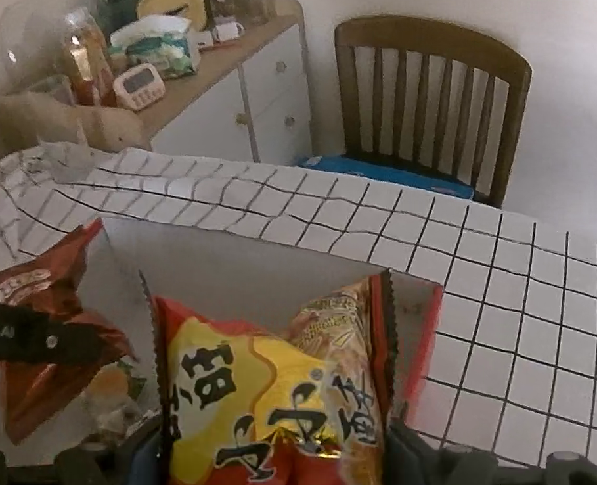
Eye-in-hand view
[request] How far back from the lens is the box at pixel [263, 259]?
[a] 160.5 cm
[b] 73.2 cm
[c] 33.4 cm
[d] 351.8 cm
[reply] c
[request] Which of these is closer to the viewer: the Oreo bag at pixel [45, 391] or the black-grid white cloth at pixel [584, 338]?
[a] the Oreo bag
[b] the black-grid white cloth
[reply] a
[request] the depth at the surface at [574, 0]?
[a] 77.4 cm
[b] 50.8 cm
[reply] a
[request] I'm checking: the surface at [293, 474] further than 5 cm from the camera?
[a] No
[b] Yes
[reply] b
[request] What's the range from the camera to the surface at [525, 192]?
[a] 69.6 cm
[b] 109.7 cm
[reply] b
